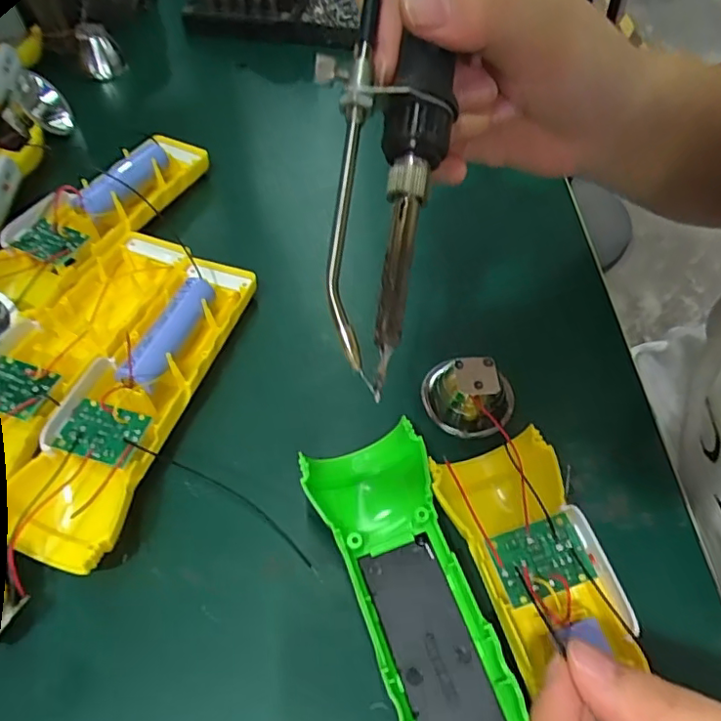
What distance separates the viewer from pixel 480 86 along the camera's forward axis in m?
0.18

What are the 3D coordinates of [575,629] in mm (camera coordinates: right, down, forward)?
(75, 94, 201)

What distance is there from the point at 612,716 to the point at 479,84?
182mm

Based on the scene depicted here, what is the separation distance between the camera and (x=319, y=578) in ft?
0.82

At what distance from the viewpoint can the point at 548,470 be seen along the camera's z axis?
0.24 m

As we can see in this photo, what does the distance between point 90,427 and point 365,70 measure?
0.18 m

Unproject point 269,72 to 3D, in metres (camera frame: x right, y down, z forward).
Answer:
(-0.071, -0.225, 0.451)

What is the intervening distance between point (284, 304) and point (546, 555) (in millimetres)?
191

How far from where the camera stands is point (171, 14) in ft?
1.60

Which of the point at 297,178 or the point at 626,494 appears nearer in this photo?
the point at 626,494

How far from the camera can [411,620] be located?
0.22 m

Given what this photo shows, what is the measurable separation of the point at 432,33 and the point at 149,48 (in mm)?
391

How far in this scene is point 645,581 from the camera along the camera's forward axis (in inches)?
9.46

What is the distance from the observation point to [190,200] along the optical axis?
0.37 meters

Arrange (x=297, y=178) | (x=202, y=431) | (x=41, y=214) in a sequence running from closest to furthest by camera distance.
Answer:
(x=202, y=431), (x=41, y=214), (x=297, y=178)

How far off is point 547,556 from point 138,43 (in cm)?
47.4

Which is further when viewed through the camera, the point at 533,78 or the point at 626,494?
the point at 626,494

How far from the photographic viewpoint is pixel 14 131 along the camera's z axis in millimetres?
394

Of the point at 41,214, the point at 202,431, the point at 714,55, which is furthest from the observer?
the point at 714,55

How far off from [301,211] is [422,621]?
0.25 metres

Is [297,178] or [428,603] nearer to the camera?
[428,603]

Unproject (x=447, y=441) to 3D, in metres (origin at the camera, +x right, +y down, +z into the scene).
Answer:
(0.041, 0.038, 0.273)

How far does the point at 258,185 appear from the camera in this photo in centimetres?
38.4
